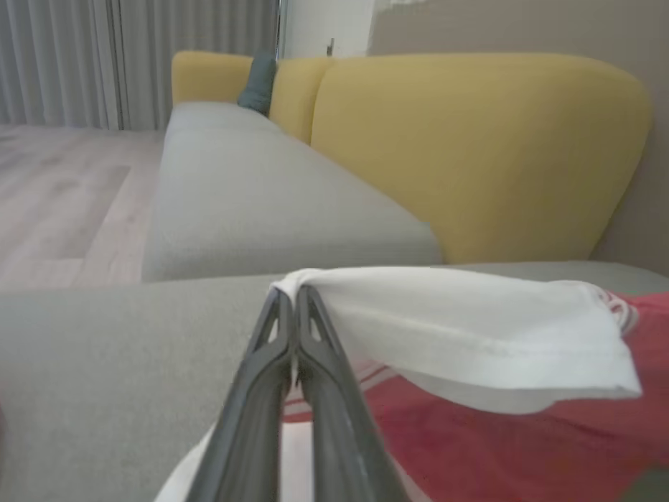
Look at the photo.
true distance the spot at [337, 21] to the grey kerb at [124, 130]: can't see any grey kerb
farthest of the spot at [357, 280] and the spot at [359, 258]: the spot at [359, 258]
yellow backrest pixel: [478, 151]
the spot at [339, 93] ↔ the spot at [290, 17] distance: 2136 millimeters
